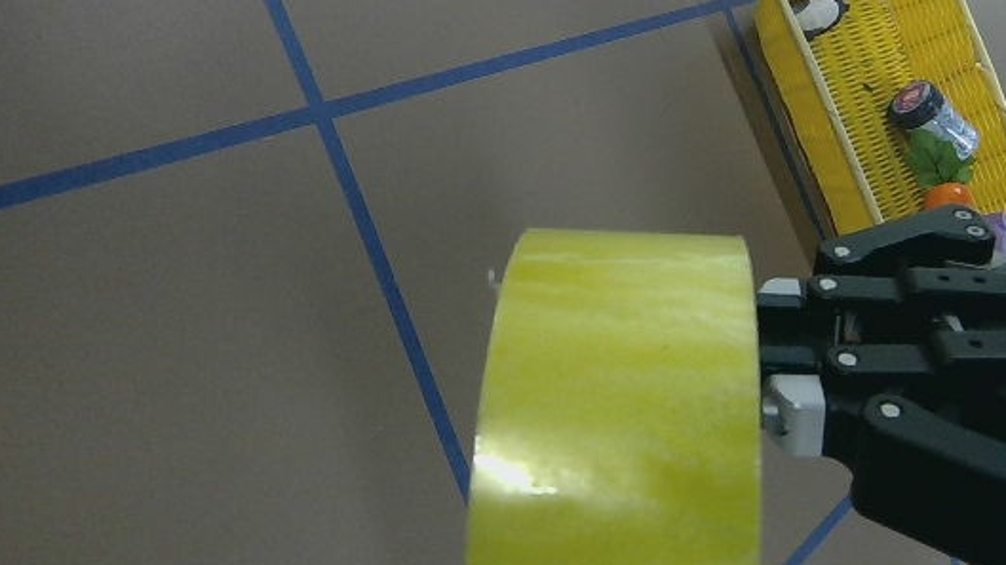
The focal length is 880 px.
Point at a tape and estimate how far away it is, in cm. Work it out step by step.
Location: (617, 413)
Opposite edges: (478, 417), (759, 417)
Size in pixels = 759 - 478 = 281 px
Physical size: about 5.5 cm
Distance = focal length * physical size / size in pixels = 880 * 5.5 / 281 = 17.2 cm
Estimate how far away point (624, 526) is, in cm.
16.2
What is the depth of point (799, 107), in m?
0.733
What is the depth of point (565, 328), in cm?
18.5
